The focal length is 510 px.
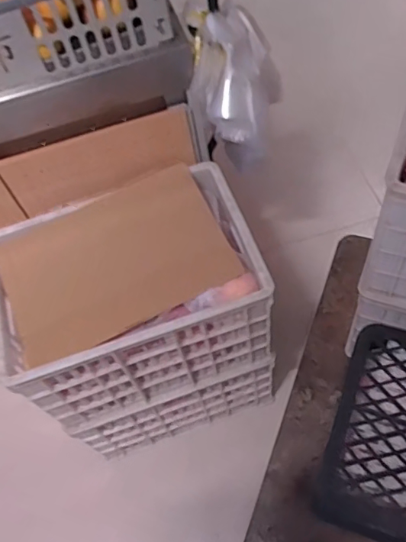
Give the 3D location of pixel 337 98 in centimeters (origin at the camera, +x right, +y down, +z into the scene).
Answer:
(46.5, -59.3, 177.8)

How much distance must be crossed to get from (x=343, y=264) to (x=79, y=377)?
0.774 meters

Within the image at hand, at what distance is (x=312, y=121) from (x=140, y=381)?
1.155m

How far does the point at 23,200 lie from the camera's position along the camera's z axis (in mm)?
1065

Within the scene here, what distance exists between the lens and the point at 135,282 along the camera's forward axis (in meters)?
1.012

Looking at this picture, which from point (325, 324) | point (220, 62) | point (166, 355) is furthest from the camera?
point (325, 324)

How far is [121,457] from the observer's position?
1.381 metres

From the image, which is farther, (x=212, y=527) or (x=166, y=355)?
(x=212, y=527)

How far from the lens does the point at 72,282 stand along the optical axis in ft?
3.344

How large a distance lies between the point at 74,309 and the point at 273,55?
1138 mm

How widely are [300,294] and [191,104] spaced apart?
93.3 cm

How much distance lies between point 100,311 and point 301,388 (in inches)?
20.98

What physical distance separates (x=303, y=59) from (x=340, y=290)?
0.854 m

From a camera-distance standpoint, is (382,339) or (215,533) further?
(215,533)

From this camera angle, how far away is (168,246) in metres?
1.010

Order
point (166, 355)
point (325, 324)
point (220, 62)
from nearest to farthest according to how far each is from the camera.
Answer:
point (220, 62), point (166, 355), point (325, 324)

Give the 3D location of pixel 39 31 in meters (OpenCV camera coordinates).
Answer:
(-0.251, -0.366, 0.799)

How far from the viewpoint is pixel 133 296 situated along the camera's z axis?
1.005 meters

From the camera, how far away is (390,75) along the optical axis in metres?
1.788

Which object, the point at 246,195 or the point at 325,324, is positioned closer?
the point at 325,324

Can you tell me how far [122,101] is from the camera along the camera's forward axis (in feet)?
3.225

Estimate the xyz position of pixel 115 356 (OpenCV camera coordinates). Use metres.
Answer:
(-0.163, 0.160, 0.947)

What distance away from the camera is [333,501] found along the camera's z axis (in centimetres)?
84.8
